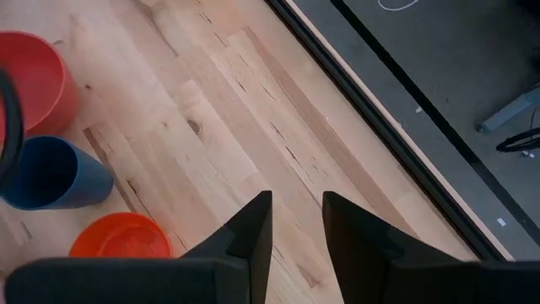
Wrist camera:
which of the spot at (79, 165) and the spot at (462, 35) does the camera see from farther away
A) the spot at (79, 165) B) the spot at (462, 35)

B) the spot at (462, 35)

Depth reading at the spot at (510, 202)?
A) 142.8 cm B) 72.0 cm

A) 142.8 cm

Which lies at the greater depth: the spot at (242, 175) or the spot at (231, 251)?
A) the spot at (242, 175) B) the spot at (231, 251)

A) the spot at (242, 175)

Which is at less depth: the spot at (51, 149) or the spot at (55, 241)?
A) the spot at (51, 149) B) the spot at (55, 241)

A) the spot at (51, 149)

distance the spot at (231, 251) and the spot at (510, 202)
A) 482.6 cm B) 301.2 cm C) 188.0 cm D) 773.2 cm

C) 188.0 cm

